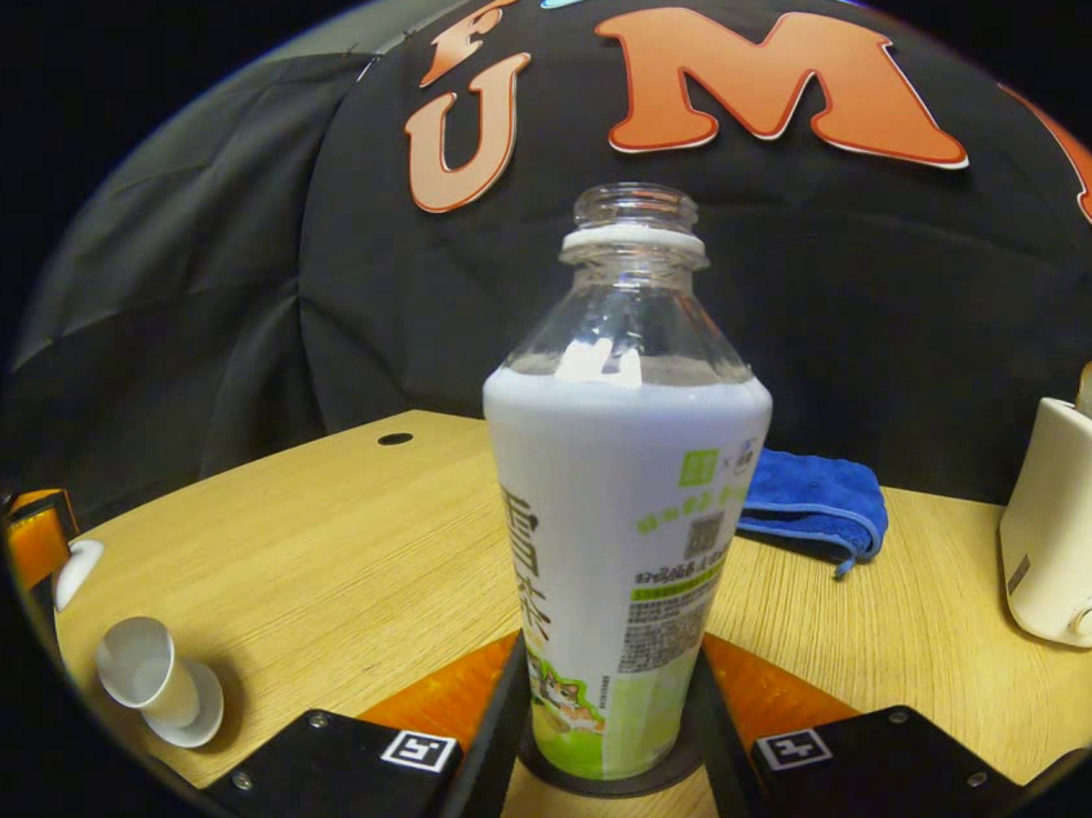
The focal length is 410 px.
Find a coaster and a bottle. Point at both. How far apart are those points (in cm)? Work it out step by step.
Coaster: pixel (549, 769), depth ≈ 11.4 cm
Bottle: pixel (620, 502), depth ≈ 6.5 cm
Difference across the image ≈ 12.7 cm
Depth difference = 11.4 − 6.5 = 4.9 cm
Straight-line distance = √(difference across the image² + depth difference²) = √(12.7² + 4.9²) = 13.6 cm
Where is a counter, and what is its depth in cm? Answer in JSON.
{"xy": [316, 567], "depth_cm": 25.5}
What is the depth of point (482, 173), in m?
0.38
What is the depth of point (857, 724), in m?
0.06
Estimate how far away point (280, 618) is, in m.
0.20
